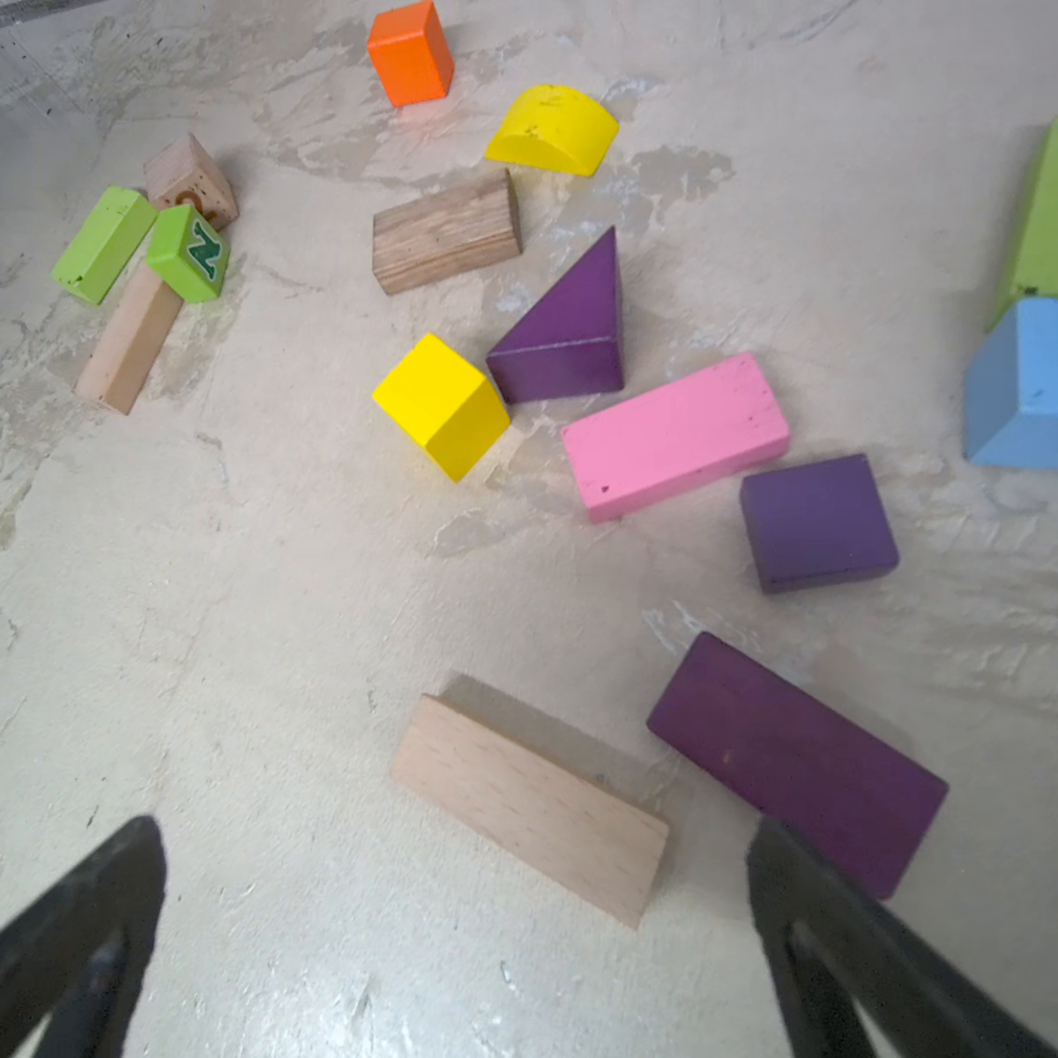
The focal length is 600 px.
1. how long is the plain wooden bar located at (552, 817)
I need it in inches.
3.0 inches.
2. The pink bar located at (688, 435) length, in inches?
2.4 inches.
3. How much jaw opening does the pink bar located at (688, 435) require, in inches?
1.2 inches.
4. How far is the plain wooden bar located at (552, 817) from where the picture was taken, in inches?
6.3 inches.
